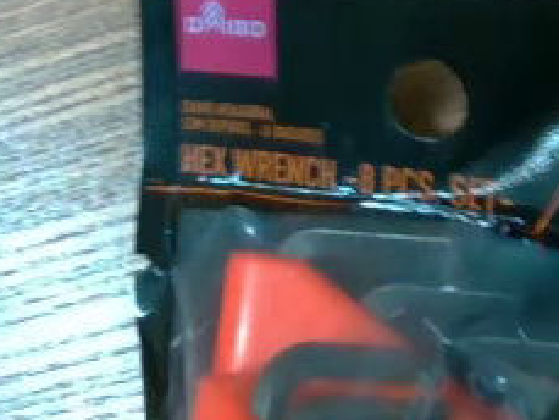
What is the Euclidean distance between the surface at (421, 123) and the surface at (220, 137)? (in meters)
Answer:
0.026 m
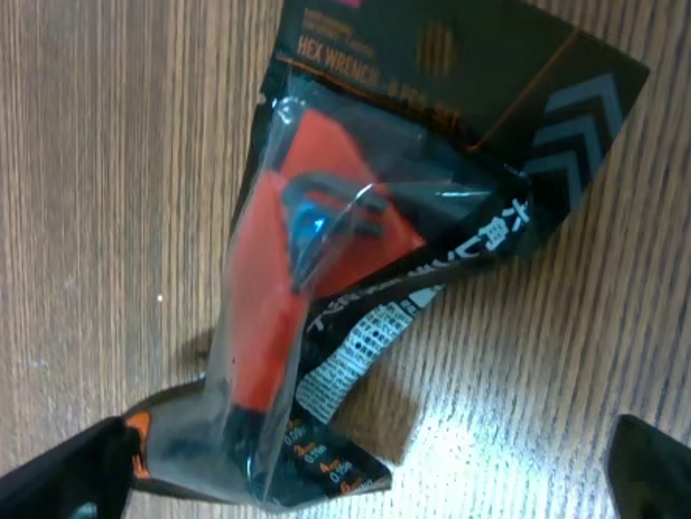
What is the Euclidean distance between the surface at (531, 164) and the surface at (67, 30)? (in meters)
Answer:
0.137 m
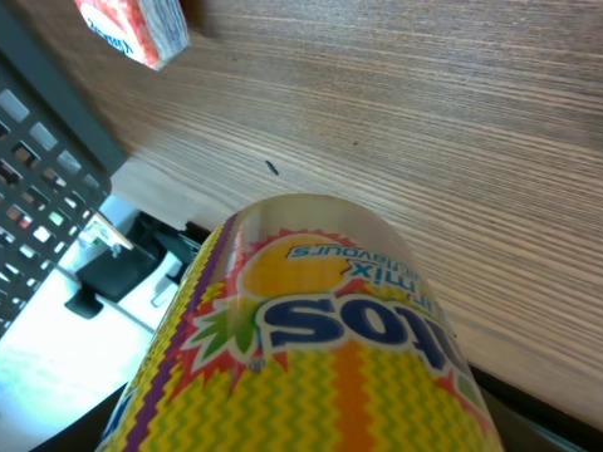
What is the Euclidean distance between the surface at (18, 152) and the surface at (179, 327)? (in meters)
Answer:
0.375 m
